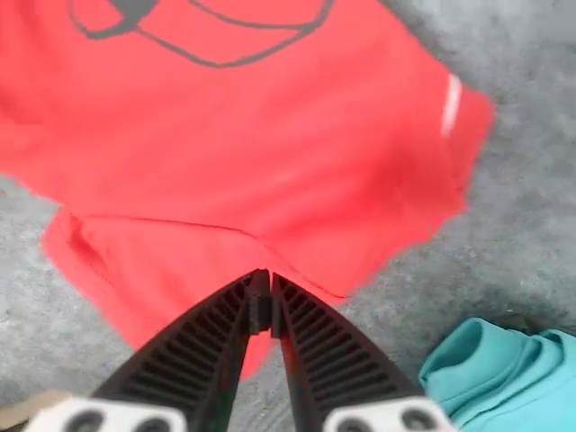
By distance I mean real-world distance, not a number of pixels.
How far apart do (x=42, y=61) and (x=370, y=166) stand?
0.499 ft

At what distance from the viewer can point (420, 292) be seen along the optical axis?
0.738ft

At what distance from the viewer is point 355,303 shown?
0.228 metres

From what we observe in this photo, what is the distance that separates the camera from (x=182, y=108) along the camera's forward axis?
0.183m

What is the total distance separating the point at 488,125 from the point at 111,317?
0.726 feet

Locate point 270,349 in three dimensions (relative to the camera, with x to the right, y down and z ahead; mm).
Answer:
(-15, 79, 240)

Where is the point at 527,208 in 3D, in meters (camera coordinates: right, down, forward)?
(0.117, -0.004, 0.205)

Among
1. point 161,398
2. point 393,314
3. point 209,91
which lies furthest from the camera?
point 393,314

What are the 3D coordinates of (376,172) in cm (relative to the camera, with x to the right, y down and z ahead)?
(3.9, -2.2, 19.7)

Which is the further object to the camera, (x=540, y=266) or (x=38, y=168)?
(x=540, y=266)

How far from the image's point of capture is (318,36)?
0.173 m

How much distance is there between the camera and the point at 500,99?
184 mm

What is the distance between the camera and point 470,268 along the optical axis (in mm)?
219

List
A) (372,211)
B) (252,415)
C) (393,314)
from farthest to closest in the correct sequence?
(252,415), (393,314), (372,211)

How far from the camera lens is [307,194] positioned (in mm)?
202

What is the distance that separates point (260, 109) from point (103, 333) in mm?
159

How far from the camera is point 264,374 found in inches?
9.75

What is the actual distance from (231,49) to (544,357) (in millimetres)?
197

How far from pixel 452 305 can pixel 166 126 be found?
0.178 metres

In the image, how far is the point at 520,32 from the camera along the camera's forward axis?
174mm

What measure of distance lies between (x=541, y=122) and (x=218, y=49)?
15.0cm

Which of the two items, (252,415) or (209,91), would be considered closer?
(209,91)
